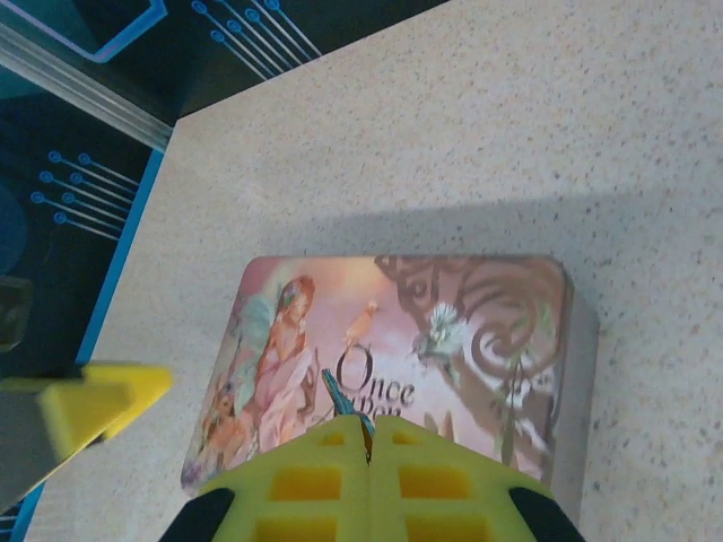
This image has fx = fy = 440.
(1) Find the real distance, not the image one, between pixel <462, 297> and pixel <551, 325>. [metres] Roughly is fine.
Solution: Roughly 0.05 metres
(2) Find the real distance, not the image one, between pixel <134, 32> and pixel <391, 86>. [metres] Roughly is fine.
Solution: Roughly 0.39 metres
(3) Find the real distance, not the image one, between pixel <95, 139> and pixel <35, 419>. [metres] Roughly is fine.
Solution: Roughly 0.71 metres
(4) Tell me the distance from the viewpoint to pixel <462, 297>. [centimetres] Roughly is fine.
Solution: Roughly 23 centimetres
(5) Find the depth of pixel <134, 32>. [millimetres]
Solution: Roughly 597 millimetres
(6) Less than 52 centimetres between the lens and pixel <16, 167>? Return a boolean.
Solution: False
